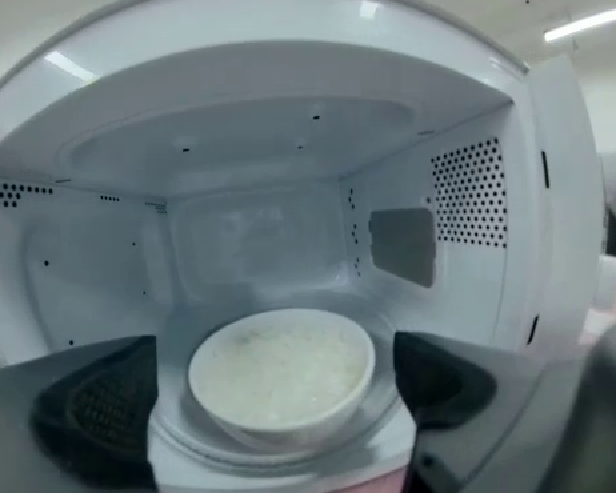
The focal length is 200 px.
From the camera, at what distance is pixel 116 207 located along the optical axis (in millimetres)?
154

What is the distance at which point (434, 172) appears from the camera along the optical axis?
5.87 inches

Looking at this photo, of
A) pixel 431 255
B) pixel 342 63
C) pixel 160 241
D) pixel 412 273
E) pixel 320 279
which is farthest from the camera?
pixel 320 279

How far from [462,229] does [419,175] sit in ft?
0.200

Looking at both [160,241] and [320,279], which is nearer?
[160,241]

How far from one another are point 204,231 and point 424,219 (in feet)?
0.900

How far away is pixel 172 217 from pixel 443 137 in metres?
0.329

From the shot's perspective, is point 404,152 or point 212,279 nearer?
point 404,152

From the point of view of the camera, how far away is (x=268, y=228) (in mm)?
298

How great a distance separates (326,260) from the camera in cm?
33.1

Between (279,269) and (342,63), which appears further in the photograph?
(279,269)

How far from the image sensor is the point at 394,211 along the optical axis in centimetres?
21.1

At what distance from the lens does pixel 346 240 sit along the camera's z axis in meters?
0.331

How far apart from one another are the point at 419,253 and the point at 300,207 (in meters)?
0.180

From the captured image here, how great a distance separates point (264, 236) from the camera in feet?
0.981

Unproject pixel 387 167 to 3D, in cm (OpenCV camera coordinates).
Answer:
(8.7, -8.4, 20.5)

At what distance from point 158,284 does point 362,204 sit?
0.986 ft

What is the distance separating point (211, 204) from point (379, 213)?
22.8 cm

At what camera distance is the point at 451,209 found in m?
0.140

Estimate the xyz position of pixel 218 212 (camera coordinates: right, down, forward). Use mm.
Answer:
(-131, -50, 271)

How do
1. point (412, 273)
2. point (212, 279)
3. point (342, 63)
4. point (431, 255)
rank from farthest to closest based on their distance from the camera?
1. point (212, 279)
2. point (412, 273)
3. point (431, 255)
4. point (342, 63)

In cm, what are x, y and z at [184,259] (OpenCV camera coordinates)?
(-18.1, 2.0, 26.3)

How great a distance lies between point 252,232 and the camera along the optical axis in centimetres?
29.2
